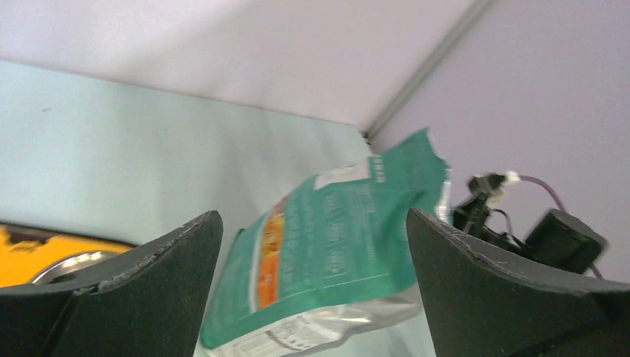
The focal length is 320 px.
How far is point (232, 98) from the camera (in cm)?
81.3
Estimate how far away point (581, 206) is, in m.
0.651
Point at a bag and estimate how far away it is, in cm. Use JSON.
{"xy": [318, 285], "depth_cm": 32.0}
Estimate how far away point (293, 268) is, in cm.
35.1
